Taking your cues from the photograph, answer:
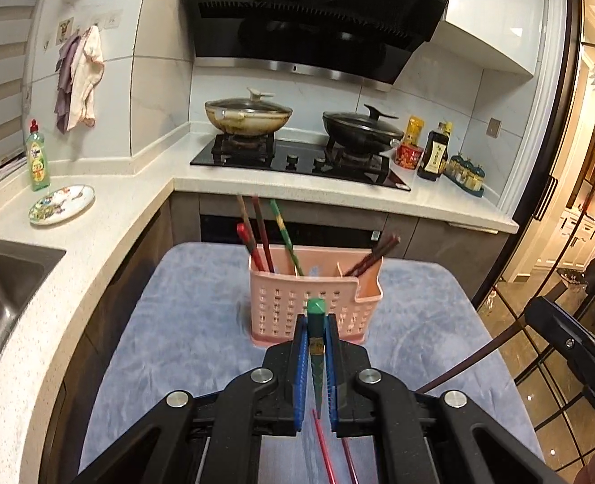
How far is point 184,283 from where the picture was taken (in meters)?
0.488

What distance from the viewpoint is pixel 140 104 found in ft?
2.157

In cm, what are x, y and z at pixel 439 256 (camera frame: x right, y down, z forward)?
(54.4, 5.3, 96.5)

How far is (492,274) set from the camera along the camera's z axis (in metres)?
1.080

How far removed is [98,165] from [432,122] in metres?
1.475

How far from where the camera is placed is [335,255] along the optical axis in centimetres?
39.2

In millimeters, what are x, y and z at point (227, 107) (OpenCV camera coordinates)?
(-234, -439, 812)

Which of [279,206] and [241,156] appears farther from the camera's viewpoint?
[241,156]

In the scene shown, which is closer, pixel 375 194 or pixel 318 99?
pixel 375 194

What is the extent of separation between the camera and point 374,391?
0.219 ft

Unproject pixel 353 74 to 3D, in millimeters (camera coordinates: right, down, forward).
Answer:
(232, -729, 1026)

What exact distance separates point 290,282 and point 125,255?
1.230 ft

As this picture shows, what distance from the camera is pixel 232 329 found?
41.7 cm

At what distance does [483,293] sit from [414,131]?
0.884m

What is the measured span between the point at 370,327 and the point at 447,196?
0.769m

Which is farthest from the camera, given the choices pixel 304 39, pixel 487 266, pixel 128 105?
pixel 487 266

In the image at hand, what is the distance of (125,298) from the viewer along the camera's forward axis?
19.82 inches

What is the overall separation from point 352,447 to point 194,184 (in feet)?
2.381

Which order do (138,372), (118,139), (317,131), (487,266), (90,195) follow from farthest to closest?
(317,131) > (487,266) > (118,139) > (90,195) > (138,372)

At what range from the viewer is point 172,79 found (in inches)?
33.11

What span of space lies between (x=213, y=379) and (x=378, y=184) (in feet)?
2.569

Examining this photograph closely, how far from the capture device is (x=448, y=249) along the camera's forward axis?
946 millimetres

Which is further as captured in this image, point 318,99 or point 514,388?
point 318,99
